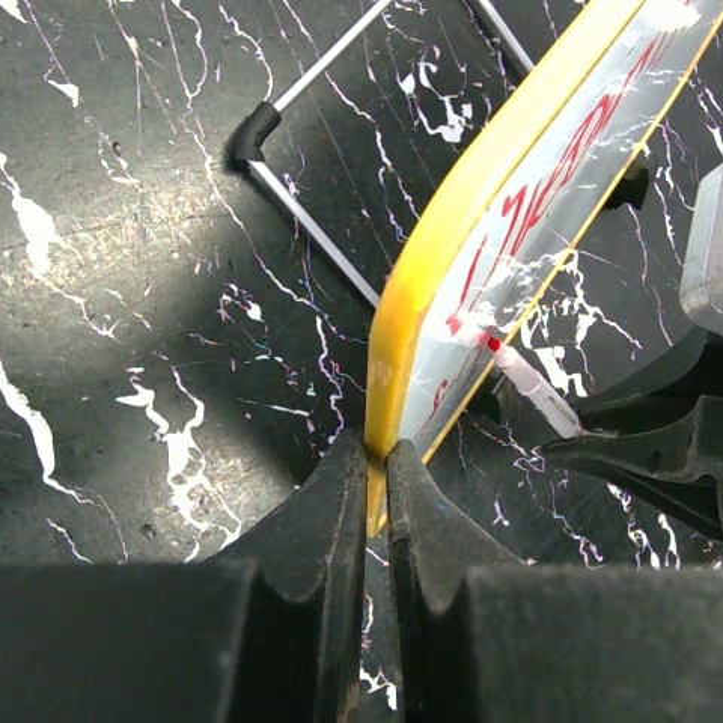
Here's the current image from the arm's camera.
Prompt: If the thin metal rod at pixel (262, 172) were pushed directly away from the marker at pixel (568, 417), would it move to the right or left in the image?
Response: Left

Prompt: Is the statement 'the marker at pixel (568, 417) is to the right of the gripper, as the camera sees it' false or true?
Response: True

Prompt: Coming at the thin metal rod at pixel (262, 172) from the side opposite the gripper: is that from the left or right in the image?
Response: Left

